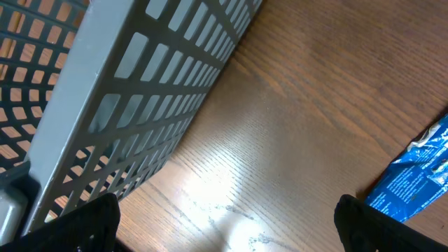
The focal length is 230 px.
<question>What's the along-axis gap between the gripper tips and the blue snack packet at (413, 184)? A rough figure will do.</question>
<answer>0.14 meters</answer>
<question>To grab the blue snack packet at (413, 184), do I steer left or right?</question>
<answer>right</answer>
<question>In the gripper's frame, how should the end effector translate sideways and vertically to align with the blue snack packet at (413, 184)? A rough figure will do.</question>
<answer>right: 0.23 meters; down: 0.11 meters</answer>
